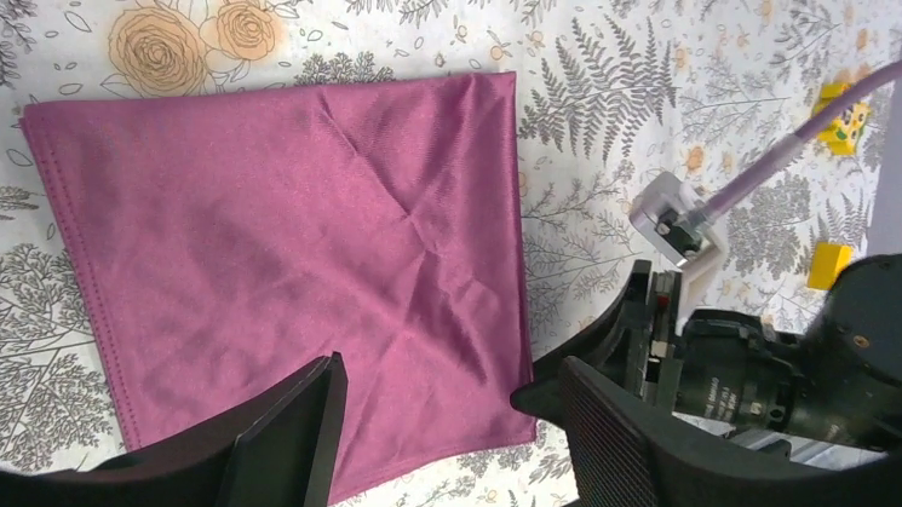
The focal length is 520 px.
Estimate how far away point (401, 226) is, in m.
0.311
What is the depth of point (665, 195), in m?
0.256
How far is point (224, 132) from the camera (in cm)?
25.4
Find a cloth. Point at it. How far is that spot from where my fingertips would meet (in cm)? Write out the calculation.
Where the fingertips would meet: pixel (448, 361), depth ~ 14.9 cm
Cloth: pixel (292, 223), depth ~ 28.0 cm
Ahead = object depth - fingertip depth = 28.0 - 14.9 = 13.1 cm
Right of the fingertips ~ -8.6 cm
Down from the fingertips ~ -5.8 cm
Total distance = sqrt(ahead**2 + right**2 + down**2) = sqrt(13.1**2 + (-8.6)**2 + (-5.8)**2) = 16.7 cm
